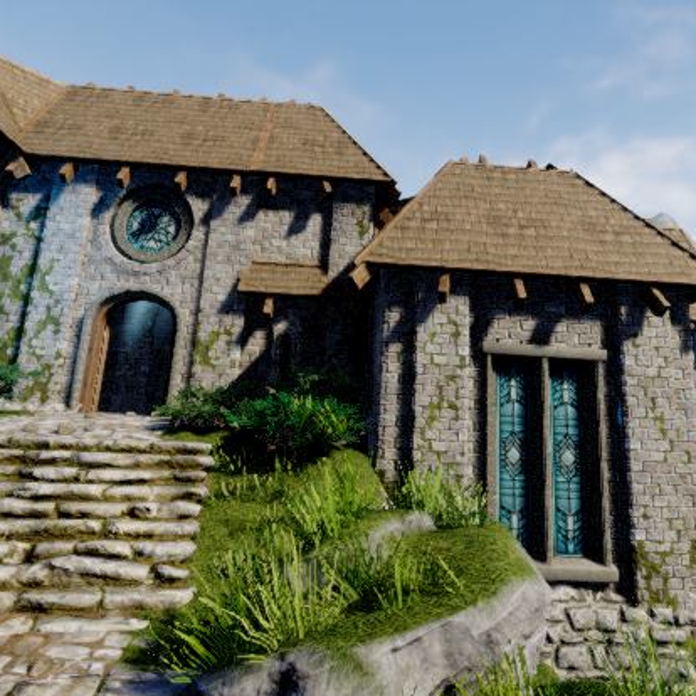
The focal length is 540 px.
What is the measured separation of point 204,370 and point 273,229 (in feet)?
12.4

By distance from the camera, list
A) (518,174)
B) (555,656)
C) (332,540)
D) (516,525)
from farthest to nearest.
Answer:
(518,174), (516,525), (555,656), (332,540)

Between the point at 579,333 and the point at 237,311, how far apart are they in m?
7.48

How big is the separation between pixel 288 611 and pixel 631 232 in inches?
384

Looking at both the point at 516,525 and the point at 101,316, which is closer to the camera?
the point at 516,525

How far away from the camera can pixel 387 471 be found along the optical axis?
9556 millimetres

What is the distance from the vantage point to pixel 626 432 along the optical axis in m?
9.55

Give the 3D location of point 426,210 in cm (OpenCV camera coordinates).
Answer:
(162, -284, 1071)

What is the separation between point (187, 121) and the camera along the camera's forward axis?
14.2m

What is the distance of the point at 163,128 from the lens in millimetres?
13909

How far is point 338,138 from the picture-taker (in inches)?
555

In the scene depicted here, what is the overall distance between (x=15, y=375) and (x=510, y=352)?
931cm

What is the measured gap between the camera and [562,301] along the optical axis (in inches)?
395

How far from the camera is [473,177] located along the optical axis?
1170cm

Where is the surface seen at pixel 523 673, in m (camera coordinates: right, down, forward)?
(1.36, 2.46, 4.32)

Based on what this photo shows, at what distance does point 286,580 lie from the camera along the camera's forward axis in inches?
199

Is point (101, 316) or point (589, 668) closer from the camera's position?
point (589, 668)

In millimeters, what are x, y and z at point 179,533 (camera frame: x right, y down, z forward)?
(-2232, 2430, 7607)

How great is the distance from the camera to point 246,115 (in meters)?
14.7

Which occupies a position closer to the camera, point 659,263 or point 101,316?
point 659,263

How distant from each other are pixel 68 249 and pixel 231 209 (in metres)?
3.87

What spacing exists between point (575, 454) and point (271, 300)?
714 cm

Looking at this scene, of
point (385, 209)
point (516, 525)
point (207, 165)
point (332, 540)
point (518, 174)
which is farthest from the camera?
point (385, 209)
